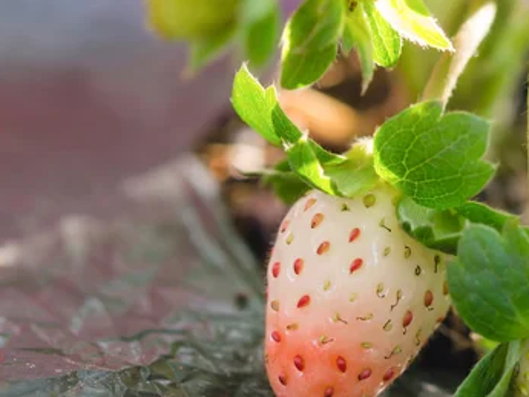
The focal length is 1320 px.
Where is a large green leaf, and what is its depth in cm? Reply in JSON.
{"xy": [434, 155], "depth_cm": 18.0}
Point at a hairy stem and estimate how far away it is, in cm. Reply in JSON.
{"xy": [462, 48], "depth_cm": 20.5}
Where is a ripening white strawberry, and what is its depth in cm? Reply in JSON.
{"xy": [345, 304], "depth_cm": 18.1}
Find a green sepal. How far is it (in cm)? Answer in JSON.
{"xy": [485, 396], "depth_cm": 18.0}
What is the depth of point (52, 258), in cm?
23.7
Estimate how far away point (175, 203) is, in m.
0.276
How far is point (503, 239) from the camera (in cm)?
17.2
